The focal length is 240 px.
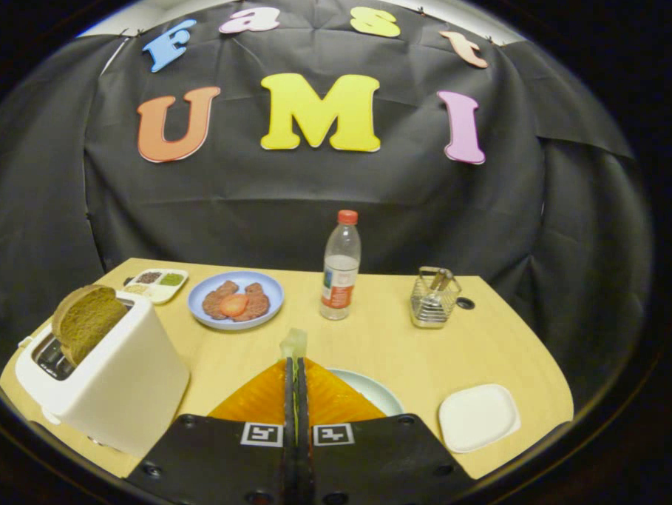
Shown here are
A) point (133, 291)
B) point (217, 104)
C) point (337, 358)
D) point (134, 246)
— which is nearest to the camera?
point (337, 358)

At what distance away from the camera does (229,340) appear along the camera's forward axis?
1.159ft

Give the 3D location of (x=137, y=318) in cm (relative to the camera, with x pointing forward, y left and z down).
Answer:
(16.2, 19.0, 7.3)

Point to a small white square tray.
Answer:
(478, 417)

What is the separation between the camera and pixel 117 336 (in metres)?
0.128

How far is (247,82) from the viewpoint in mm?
521

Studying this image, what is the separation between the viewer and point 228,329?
1.194 ft

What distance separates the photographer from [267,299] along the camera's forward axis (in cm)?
46.3

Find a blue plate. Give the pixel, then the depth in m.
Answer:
(236, 301), 0.430 m

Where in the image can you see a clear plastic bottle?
[340, 270]

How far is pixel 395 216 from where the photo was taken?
0.749 m

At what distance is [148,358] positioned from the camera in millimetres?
162

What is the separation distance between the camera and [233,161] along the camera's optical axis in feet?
2.058

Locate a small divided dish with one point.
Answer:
(157, 283)

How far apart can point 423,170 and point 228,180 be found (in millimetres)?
615

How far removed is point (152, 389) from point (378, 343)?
36.2 centimetres

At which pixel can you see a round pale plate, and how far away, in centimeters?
(375,389), 26.0 centimeters

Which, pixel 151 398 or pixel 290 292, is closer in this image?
pixel 151 398

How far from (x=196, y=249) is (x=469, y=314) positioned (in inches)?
33.27

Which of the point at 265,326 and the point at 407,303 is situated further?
the point at 407,303

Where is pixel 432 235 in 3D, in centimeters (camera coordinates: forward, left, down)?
(78.4, -34.0, -6.7)

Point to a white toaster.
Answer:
[120,378]

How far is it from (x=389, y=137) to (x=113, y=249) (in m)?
1.116
